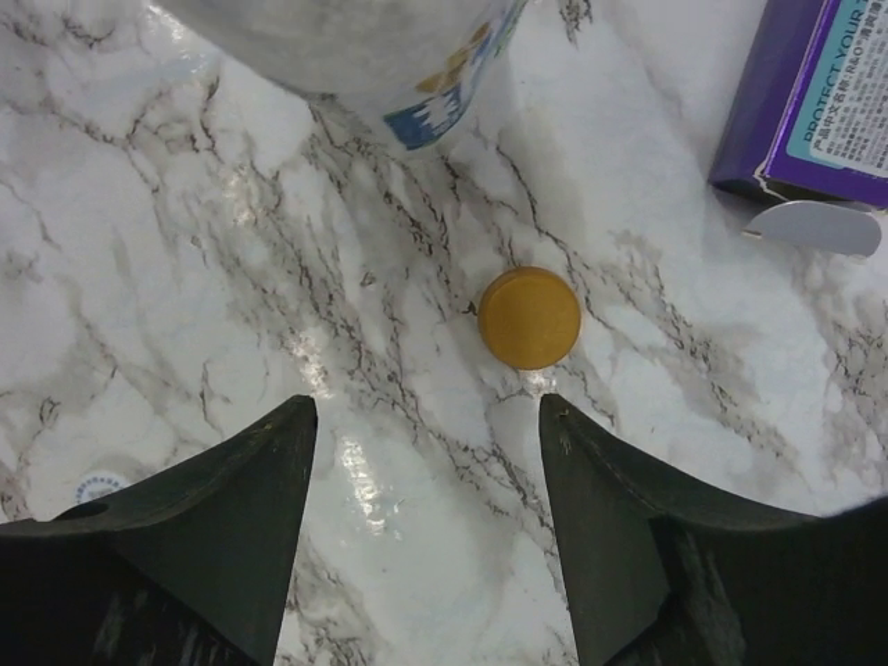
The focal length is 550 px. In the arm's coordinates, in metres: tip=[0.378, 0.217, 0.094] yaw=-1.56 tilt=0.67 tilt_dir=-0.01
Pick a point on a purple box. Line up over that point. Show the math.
Purple box: pixel (819, 106)
Where the gripper would land: (430, 346)
Offset right in the image: about 0.123 m
Offset up in the image: about 0.084 m
Image right, in the arm's axes = (cos(yaw), sin(yaw)) = (cos(-1.56), sin(-1.56)) = (0.011, -1.000)
Image up, in the arm's axes = (-sin(yaw), cos(yaw)) = (1.000, 0.011)
Move = offset right * image right + offset up * image up = 0.123 * (0.011, -1.000) + 0.084 * (1.000, 0.011) = (0.085, -0.122) m
New position = tip + move = (0.378, 0.217) + (0.085, -0.122) = (0.463, 0.095) m
Distance to move = sqrt(0.085^2 + (-0.122)^2) = 0.149 m
Lined up to begin with (within 0.02 m)? 0.149 >= 0.02, so no
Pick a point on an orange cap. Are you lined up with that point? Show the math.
Orange cap: pixel (527, 319)
Where the gripper would land: (430, 346)
Offset right in the image: about 0.039 m
Offset up in the image: about 0.013 m
Image right, in the arm's axes = (cos(yaw), sin(yaw)) = (cos(-1.56), sin(-1.56)) = (0.011, -1.000)
Image up, in the arm's axes = (-sin(yaw), cos(yaw)) = (1.000, 0.011)
Move = offset right * image right + offset up * image up = 0.039 * (0.011, -1.000) + 0.013 * (1.000, 0.011) = (0.013, -0.039) m
New position = tip + move = (0.378, 0.217) + (0.013, -0.039) = (0.391, 0.178) m
Distance to move = sqrt(0.013^2 + (-0.039)^2) = 0.041 m
Lined up (within 0.02 m)? 0.041 >= 0.02, so no
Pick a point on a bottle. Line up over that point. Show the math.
Bottle: pixel (361, 47)
Where the gripper would land: (430, 346)
Offset right in the image: about -0.004 m
Offset up in the image: about 0.070 m
Image right, in the arm's axes = (cos(yaw), sin(yaw)) = (cos(-1.56), sin(-1.56)) = (0.011, -1.000)
Image up, in the arm's axes = (-sin(yaw), cos(yaw)) = (1.000, 0.011)
Move = offset right * image right + offset up * image up = -0.004 * (0.011, -1.000) + 0.070 * (1.000, 0.011) = (0.070, 0.005) m
New position = tip + move = (0.378, 0.217) + (0.070, 0.005) = (0.448, 0.222) m
Distance to move = sqrt(0.070^2 + 0.005^2) = 0.070 m
Lined up to begin with (within 0.02 m)? 0.070 >= 0.02, so no
